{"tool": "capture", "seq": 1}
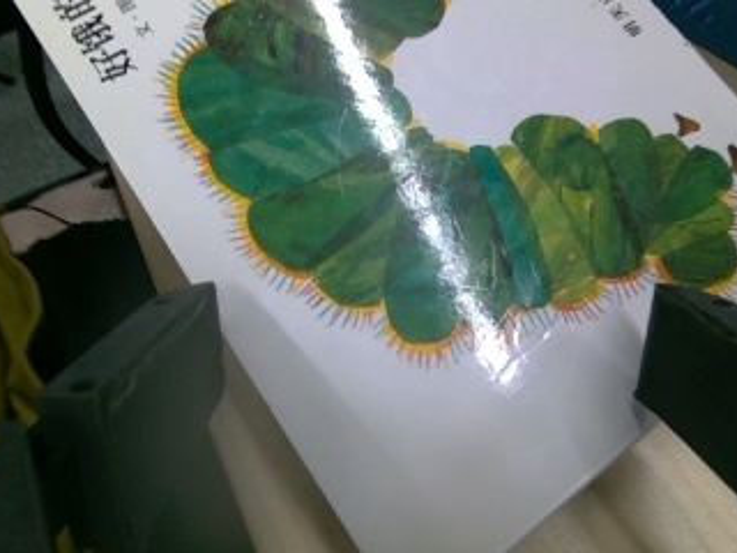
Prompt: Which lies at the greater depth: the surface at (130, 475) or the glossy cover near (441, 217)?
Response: the glossy cover near (441, 217)

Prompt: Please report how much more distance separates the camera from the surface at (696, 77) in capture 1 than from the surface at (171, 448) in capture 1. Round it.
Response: 0.05 m

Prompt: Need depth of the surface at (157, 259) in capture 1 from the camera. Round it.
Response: 0.16 m

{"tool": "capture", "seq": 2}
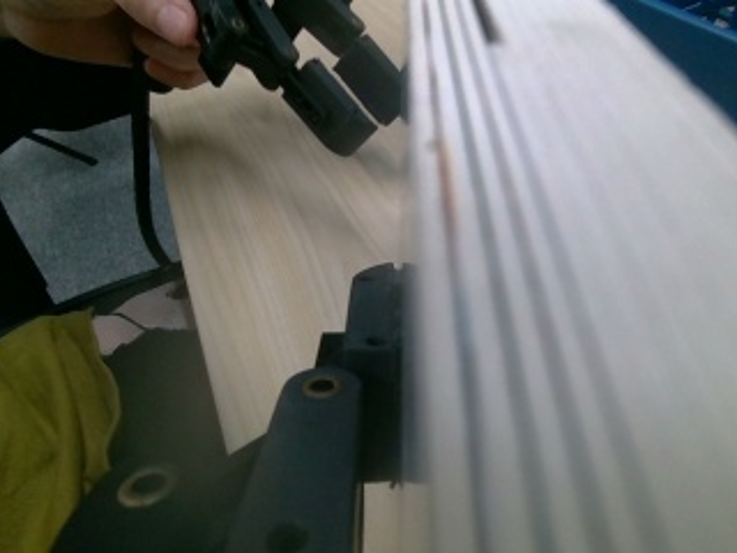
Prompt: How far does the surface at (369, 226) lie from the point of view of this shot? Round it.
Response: 0.25 m

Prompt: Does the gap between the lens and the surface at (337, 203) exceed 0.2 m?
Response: yes

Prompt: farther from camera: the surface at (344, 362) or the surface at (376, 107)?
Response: the surface at (376, 107)

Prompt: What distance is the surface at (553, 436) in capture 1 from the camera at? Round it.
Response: 0.09 m

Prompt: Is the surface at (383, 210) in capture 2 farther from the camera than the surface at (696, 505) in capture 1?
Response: yes

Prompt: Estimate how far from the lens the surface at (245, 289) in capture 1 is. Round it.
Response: 0.10 m

